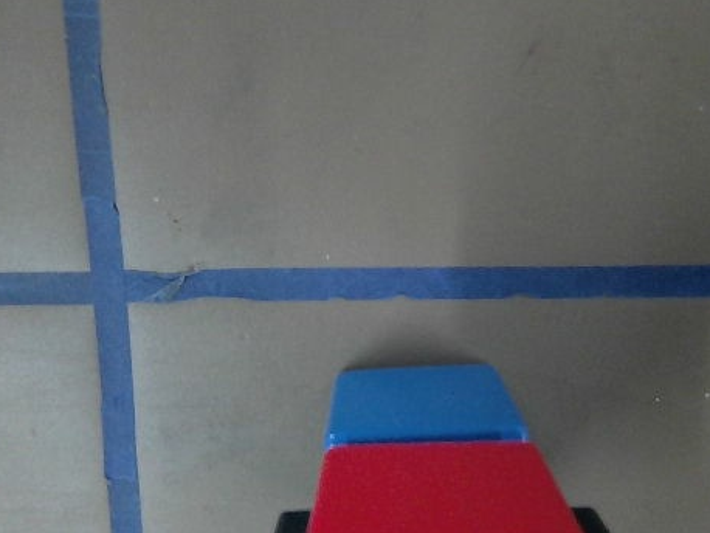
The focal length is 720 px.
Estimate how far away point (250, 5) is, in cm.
19.9
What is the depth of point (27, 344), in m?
0.218
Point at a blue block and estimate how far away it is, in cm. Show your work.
Position in the image: (422, 403)
Edge pixels: (332, 409), (512, 402)
Size in pixels = √((512 − 332)² + (409 − 402)²) = 180 px
Actual size ≈ 4.7 cm
Depth = focal length × actual size ÷ size in pixels = 720 × 4.7 ÷ 180 = 18.8 cm
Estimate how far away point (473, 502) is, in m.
0.137
